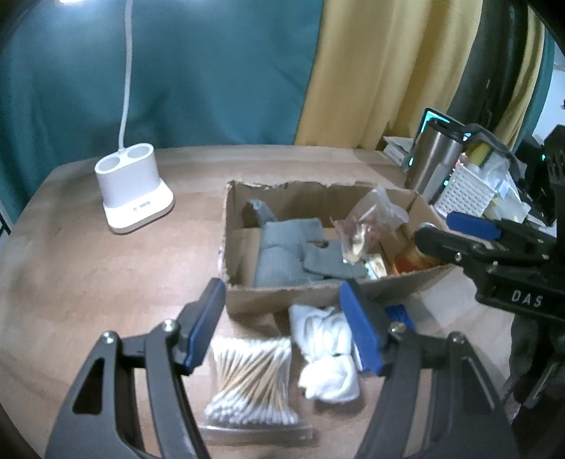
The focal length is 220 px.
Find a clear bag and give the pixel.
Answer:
[365,225]

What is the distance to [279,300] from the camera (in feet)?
0.550

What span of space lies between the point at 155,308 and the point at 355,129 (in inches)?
20.21

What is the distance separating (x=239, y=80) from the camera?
327mm

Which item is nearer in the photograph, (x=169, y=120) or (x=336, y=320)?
(x=336, y=320)

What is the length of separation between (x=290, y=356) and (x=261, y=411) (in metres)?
0.051

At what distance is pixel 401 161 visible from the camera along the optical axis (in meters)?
0.480

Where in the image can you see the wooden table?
[84, 283]

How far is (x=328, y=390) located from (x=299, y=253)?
127 mm

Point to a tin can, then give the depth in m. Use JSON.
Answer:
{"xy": [412, 261], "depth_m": 0.213}

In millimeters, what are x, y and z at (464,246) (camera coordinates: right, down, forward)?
(112, 11, 101)

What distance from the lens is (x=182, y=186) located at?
31.2cm

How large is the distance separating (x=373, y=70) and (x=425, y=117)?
18.2 cm

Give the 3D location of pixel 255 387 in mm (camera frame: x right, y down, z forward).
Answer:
(-20, 113, 128)

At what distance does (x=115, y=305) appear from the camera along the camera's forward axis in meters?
0.166

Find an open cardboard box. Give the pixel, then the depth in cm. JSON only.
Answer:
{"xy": [246, 293], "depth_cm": 14.8}

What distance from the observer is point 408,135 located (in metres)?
0.516

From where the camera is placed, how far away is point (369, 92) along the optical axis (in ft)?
1.241

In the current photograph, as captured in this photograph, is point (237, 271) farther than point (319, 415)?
Yes

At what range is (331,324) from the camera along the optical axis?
0.553 feet

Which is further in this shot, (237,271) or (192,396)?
(237,271)
